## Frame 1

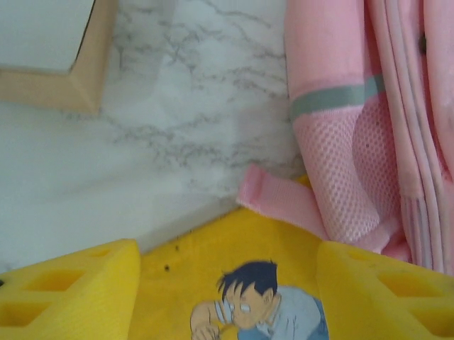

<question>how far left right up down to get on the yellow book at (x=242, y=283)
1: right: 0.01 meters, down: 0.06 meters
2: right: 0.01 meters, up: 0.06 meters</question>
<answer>1</answer>
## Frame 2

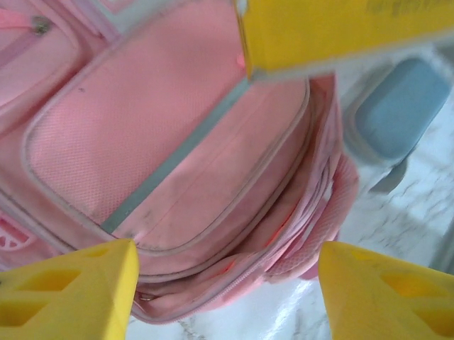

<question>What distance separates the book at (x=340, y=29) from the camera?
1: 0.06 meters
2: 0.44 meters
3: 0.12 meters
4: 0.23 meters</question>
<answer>3</answer>
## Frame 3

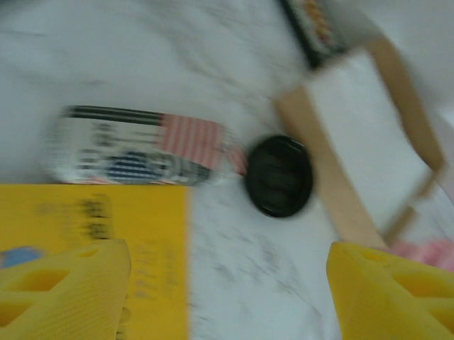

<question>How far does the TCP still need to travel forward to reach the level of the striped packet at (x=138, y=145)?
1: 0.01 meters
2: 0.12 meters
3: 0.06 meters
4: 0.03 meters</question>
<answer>2</answer>
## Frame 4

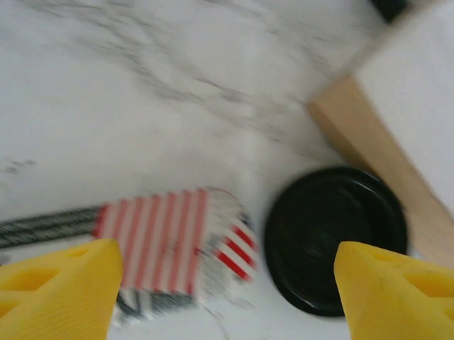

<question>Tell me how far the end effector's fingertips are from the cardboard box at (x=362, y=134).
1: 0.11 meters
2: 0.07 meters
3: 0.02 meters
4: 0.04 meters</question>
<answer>1</answer>
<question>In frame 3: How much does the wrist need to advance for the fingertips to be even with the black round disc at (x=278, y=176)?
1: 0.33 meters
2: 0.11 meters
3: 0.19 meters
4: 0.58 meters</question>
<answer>3</answer>
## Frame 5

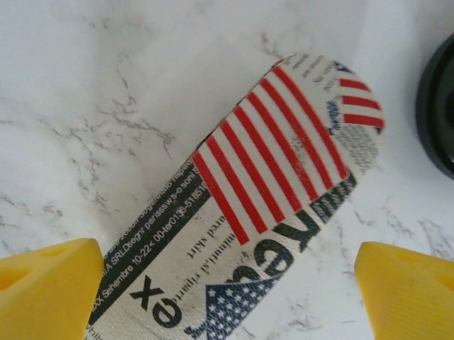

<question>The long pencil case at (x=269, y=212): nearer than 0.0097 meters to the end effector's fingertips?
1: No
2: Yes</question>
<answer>1</answer>
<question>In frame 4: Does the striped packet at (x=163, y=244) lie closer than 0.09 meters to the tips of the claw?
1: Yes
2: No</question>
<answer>1</answer>
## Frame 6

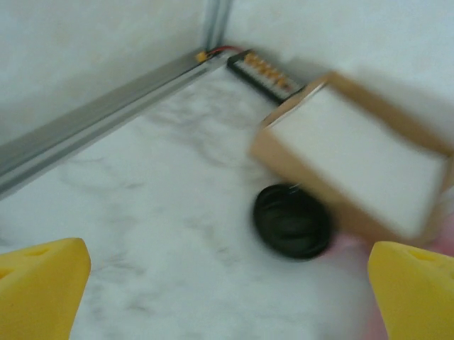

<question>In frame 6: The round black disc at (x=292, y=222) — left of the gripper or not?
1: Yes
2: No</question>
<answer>2</answer>
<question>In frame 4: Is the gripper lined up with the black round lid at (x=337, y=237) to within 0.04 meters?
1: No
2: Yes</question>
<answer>1</answer>
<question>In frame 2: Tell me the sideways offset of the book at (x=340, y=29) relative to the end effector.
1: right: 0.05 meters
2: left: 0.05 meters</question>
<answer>1</answer>
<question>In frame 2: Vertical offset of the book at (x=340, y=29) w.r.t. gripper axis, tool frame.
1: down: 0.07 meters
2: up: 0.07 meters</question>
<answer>2</answer>
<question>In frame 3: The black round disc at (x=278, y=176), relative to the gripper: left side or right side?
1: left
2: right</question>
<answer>2</answer>
